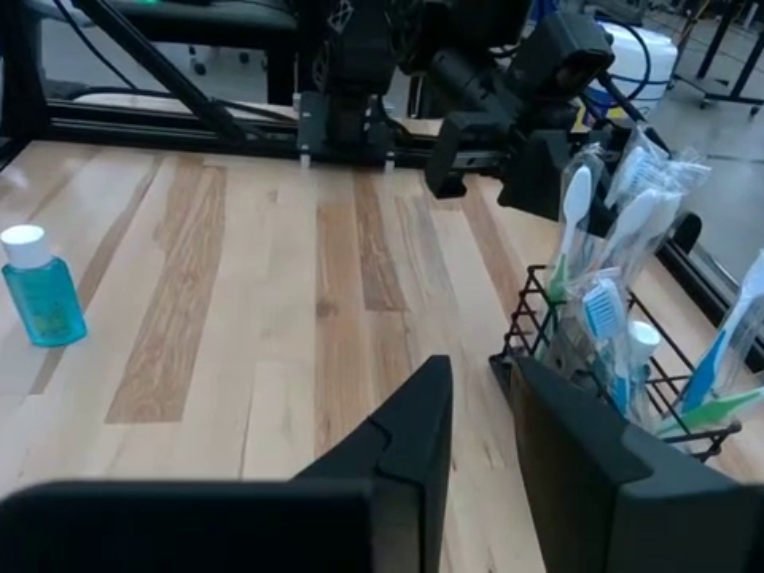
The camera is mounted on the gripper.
length estimate for the small blue bottle seen at (42, 287):
9.3 cm
